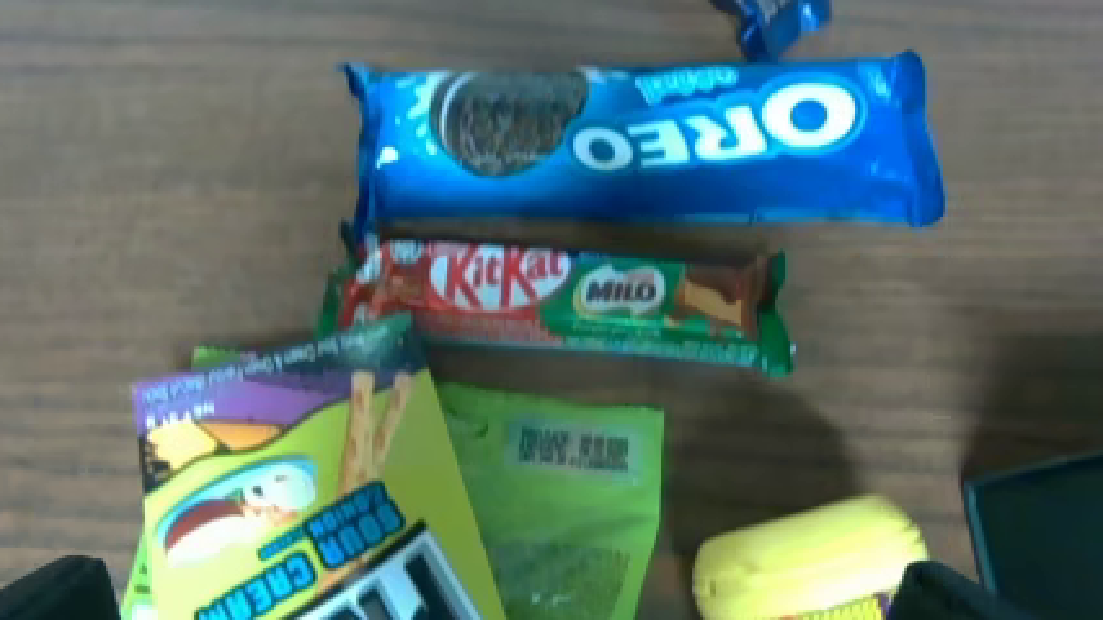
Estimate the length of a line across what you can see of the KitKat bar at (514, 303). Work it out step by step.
Real size ≈ 13.4 cm
Opposite edges: (327, 296), (776, 313)
Size in pixels = √((776 − 327)² + (313 − 296)²) = 449 px
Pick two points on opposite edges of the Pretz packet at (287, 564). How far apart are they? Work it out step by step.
Real size ≈ 7.8 cm
Opposite edges: (154, 578), (478, 544)
Size in pixels = √((478 − 154)² + (578 − 544)²) = 326 px
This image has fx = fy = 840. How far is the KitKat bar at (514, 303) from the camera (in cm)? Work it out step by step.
Depth = focal length × real size / size in pixels = 840 × 13.4 / 449 = 25.1 cm
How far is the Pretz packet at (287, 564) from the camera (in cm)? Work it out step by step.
Depth = focal length × real size / size in pixels = 840 × 7.8 / 326 = 20.1 cm
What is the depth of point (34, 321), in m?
0.26
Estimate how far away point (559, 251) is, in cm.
25.1
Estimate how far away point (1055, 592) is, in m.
0.21
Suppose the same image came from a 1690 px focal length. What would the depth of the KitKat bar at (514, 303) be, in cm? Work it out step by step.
Depth = focal length × real size / size in pixels = 1690 × 13.4 / 449 = 50.4 cm
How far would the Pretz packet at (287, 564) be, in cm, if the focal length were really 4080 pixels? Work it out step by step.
Depth = focal length × real size / size in pixels = 4080 × 7.8 / 326 = 97.6 cm
